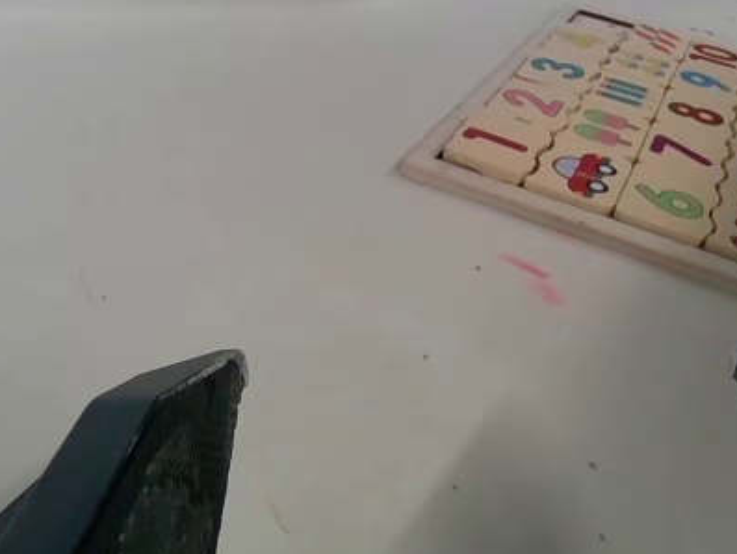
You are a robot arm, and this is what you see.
Which is at less depth: the spot at pixel x=71, y=235 or the spot at pixel x=437, y=471?
A. the spot at pixel x=437, y=471
B. the spot at pixel x=71, y=235
A
nearer the camera? the spot at pixel x=587, y=311 or the spot at pixel x=659, y=118
A. the spot at pixel x=587, y=311
B. the spot at pixel x=659, y=118
A
Where along the depth axis is the spot at pixel x=459, y=190, counting from the camera?
A. 9 in
B. 26 in
C. 5 in
D. 15 in
A
How far away from the viewer does the spot at pixel x=342, y=489 sit?
A. 4 in
B. 5 in
C. 8 in
B
What's the distance from my viewpoint to the spot at pixel x=552, y=136?
A. 10 in
B. 21 in
A
Judging from the image, how far is the spot at pixel x=659, y=118 from the spot at pixel x=552, y=136?
A. 4 in
B. 2 in
C. 1 in
B
Q: distance between the spot at pixel x=71, y=235 and the spot at pixel x=437, y=471?
A. 3 in
B. 4 in
B
How far from the spot at pixel x=587, y=311 is the spot at pixel x=459, y=190?
A. 4 in
B. 2 in
B
